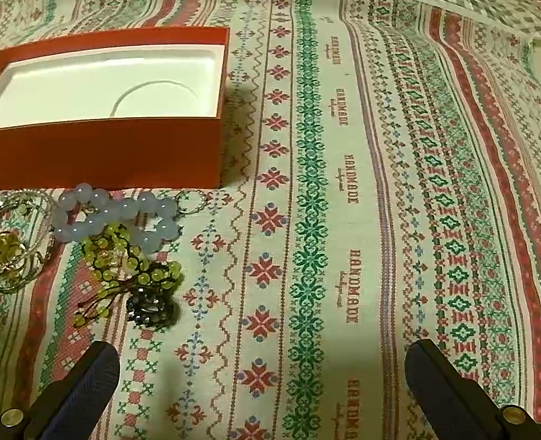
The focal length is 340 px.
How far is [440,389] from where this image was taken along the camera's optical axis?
0.078m

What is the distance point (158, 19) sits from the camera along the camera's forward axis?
29.0 centimetres

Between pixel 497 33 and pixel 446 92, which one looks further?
pixel 497 33

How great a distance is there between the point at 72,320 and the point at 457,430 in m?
0.174

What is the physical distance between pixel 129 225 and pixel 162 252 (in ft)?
0.083

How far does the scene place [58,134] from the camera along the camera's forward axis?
0.149 meters

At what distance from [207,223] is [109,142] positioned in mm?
69

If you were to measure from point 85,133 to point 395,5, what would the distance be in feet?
1.184

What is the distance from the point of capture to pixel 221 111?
0.156 metres

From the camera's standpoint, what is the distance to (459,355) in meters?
0.161

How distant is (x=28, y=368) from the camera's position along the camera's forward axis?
135 mm

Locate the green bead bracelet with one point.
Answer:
[134,268]

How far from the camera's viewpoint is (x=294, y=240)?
18.8cm

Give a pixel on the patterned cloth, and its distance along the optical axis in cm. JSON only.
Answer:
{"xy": [373, 243], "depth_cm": 19.1}

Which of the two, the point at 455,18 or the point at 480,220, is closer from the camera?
the point at 480,220

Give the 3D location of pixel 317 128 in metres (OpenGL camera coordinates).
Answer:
(0.033, 0.065, -0.238)

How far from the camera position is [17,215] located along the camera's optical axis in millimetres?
171

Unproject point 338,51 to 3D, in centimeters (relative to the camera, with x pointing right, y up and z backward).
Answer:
(6.1, 15.2, -27.9)

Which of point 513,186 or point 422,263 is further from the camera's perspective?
point 513,186
